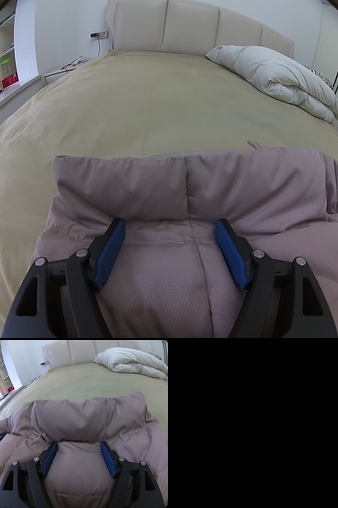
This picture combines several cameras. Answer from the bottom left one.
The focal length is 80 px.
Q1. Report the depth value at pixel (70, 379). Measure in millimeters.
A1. 440 millimeters

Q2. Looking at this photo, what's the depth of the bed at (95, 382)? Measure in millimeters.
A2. 334 millimeters

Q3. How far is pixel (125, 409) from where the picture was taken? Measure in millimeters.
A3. 137 millimeters

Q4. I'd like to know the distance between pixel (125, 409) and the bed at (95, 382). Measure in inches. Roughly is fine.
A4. 10 inches

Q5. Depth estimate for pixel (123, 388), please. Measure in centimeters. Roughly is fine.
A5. 27 centimeters

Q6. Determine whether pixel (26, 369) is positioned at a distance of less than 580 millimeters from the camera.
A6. no

